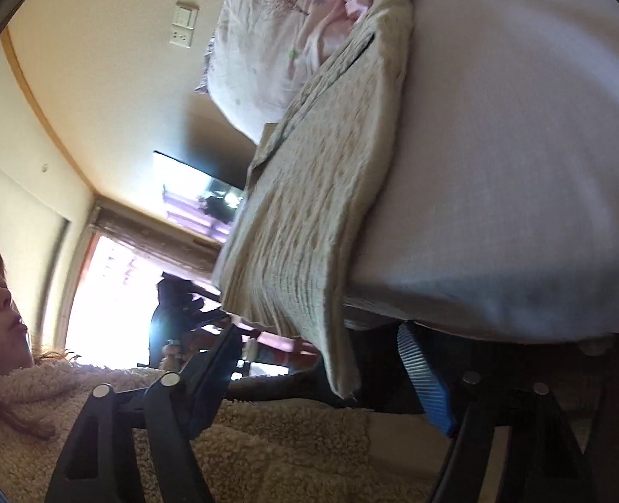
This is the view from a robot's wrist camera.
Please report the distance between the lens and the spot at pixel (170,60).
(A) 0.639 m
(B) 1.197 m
A
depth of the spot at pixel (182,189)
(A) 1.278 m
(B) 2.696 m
A
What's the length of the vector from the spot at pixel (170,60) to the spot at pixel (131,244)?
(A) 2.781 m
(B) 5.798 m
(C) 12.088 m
A
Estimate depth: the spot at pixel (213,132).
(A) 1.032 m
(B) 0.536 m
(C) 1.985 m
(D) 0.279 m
A
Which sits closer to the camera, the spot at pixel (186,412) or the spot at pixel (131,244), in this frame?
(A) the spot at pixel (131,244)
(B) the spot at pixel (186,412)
B
